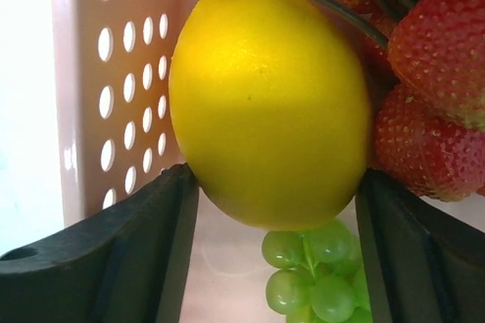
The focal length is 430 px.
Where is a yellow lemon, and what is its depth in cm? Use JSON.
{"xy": [269, 99], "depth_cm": 11.3}
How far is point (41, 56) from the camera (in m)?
0.173
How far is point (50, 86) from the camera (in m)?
0.177
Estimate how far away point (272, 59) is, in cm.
11.2
